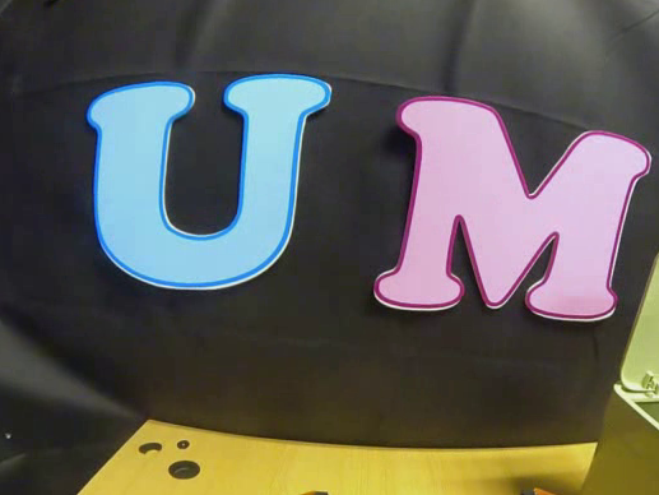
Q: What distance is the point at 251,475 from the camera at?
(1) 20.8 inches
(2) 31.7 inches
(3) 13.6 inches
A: 1
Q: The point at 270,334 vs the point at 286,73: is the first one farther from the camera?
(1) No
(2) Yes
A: 2
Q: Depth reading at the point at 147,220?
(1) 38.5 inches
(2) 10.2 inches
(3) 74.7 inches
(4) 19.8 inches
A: 4
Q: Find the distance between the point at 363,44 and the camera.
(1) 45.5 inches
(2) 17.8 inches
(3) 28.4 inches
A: 2
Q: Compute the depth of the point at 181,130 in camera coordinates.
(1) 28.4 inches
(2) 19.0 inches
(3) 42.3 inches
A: 2
